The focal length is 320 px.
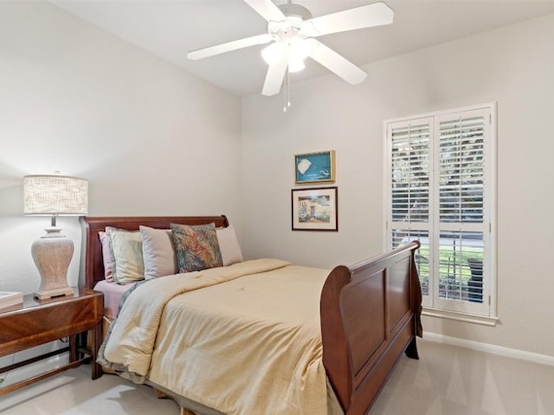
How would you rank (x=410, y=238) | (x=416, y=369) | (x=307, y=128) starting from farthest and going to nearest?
1. (x=307, y=128)
2. (x=410, y=238)
3. (x=416, y=369)

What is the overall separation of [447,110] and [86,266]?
349cm

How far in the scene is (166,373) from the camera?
189 centimetres

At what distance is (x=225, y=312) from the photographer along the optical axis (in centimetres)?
181

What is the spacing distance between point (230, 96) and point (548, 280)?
155 inches

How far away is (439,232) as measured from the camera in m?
2.94

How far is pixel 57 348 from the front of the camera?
259 cm

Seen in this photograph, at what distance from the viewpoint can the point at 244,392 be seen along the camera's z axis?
5.14 ft

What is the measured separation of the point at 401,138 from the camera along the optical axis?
3.18m

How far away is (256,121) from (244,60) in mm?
1017

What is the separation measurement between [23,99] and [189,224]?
176cm

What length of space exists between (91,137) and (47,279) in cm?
124

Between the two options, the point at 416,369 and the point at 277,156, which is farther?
the point at 277,156

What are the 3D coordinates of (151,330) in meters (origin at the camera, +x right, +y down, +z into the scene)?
(-0.79, 0.78, 2.00)

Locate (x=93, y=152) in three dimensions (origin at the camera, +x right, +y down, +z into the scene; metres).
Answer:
(-1.60, -0.49, 2.82)

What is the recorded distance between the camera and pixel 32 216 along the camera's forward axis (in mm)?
2413

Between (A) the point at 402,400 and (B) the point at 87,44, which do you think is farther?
(B) the point at 87,44

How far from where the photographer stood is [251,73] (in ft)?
12.0

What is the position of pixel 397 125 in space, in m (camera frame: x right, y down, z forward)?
(1.24, -0.84, 3.20)

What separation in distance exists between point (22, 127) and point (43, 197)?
2.08 ft

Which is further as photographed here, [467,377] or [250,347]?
[467,377]

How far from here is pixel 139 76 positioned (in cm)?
317

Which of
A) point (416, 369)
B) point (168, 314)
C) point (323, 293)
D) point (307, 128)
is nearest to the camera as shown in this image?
point (323, 293)
